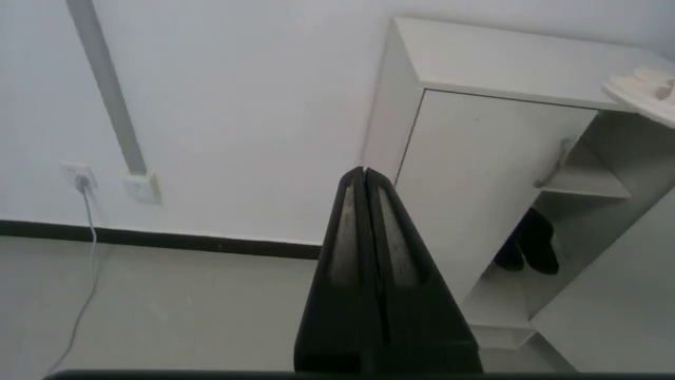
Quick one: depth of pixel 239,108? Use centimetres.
79.4cm.
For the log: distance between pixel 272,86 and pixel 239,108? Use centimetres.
9.8cm.
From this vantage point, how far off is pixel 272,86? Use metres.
0.759m.
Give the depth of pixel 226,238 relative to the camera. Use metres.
1.103m.
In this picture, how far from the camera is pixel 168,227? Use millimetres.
1077mm.
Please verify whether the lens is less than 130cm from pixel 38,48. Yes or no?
Yes.
